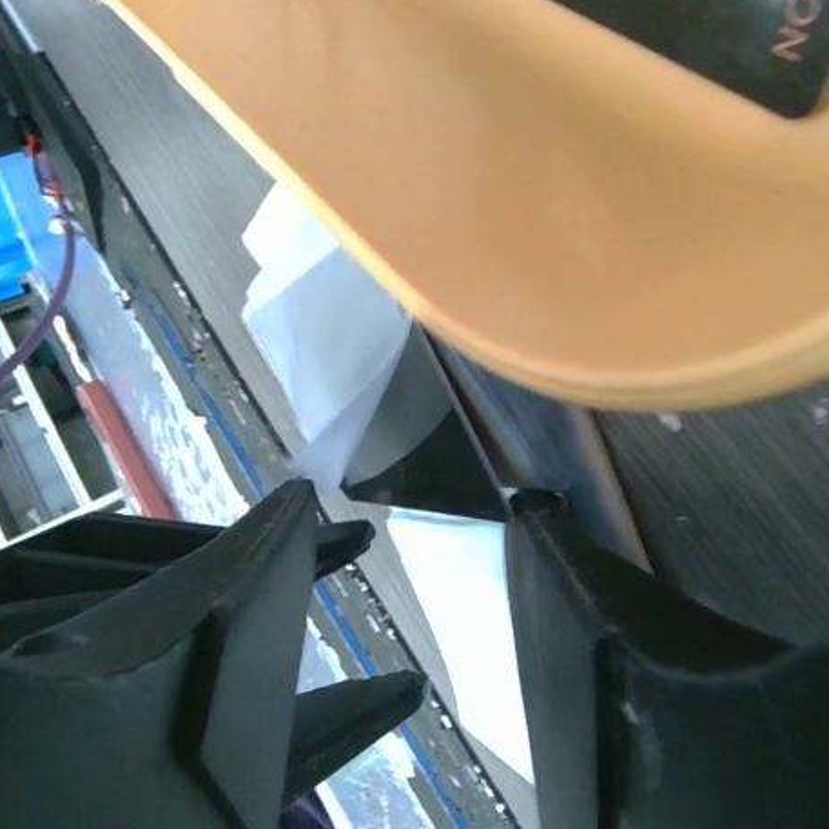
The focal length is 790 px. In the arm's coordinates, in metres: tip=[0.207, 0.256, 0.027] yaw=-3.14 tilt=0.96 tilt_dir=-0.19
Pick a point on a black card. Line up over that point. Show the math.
Black card: pixel (750, 20)
Spot straight below the gripper: (468, 465)
Error right in the picture: about 0.039 m
Error up in the picture: about 0.092 m
Picture right, in the arm's axes = (cos(yaw), sin(yaw)) = (cos(-3.14), sin(-3.14)) = (-1.000, -0.002)
Picture up, in the arm's axes = (-sin(yaw), cos(yaw)) = (0.002, -1.000)
Move = error right * picture right + error up * picture up = 0.039 * (-1.000, -0.002) + 0.092 * (0.002, -1.000) = (-0.039, -0.092) m
Goal = tip + move = (0.207, 0.256) + (-0.039, -0.092) = (0.168, 0.164) m
Length of the move = sqrt((-0.039)^2 + (-0.092)^2) = 0.100 m
Lined up before moving (within 0.02 m)? 0.100 >= 0.02, so no
